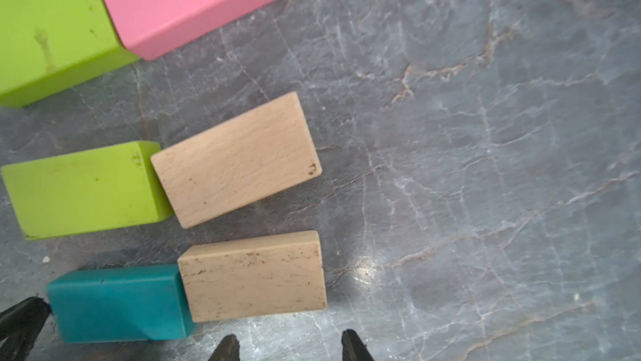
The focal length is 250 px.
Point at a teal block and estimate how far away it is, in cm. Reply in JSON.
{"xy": [128, 303], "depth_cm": 11.1}
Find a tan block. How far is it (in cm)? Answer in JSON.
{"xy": [261, 275], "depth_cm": 10.5}
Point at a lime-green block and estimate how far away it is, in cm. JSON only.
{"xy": [91, 190], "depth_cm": 9.8}
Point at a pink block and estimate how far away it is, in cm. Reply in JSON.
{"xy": [157, 25], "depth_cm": 8.4}
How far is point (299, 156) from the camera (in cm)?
9.1
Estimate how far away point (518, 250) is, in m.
0.108
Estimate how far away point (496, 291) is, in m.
0.113
